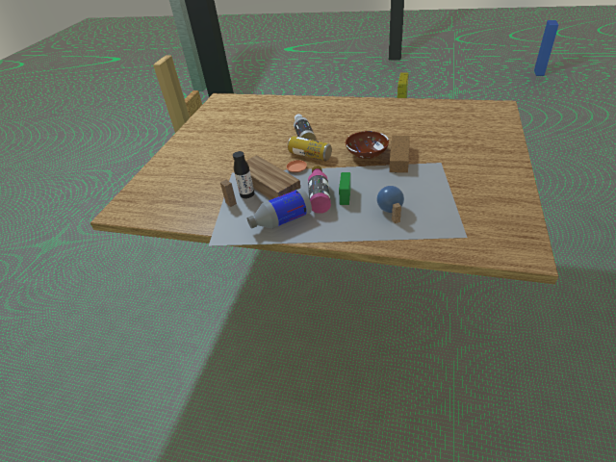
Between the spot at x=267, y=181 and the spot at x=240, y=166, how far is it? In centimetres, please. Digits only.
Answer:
8.7
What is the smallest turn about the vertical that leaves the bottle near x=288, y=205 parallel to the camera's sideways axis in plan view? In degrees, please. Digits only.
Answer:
29
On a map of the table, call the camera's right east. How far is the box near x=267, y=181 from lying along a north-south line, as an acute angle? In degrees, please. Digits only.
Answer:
37
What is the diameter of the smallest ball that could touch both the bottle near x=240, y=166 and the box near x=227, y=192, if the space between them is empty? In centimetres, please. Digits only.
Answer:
2.5
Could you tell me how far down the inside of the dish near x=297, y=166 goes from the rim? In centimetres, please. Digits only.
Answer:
0.8
